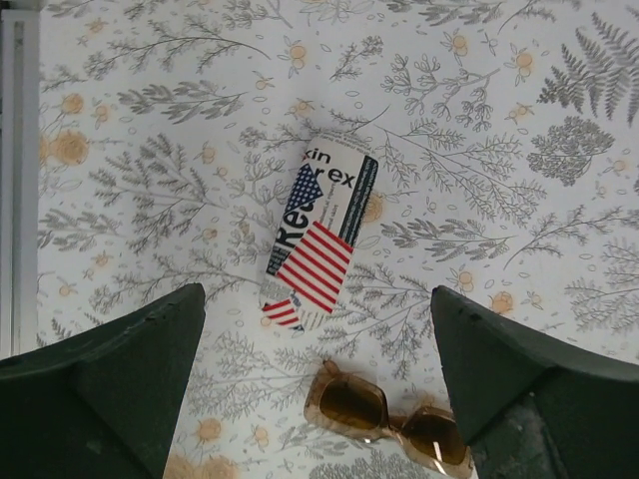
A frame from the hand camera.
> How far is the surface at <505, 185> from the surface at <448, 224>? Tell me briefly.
5.9 cm
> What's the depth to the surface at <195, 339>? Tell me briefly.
Approximately 13.9 cm.
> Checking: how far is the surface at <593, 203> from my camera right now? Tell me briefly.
Roughly 33.1 cm.
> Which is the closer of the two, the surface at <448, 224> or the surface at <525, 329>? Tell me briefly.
Going with the surface at <525, 329>.
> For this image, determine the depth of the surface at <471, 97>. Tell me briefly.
I'd estimate 33.1 cm.
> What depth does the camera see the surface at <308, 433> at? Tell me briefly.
Estimated at 33.3 cm.
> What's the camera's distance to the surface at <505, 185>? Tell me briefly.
Roughly 33.1 cm.
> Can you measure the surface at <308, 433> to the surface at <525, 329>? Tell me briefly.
About 28.3 cm apart.
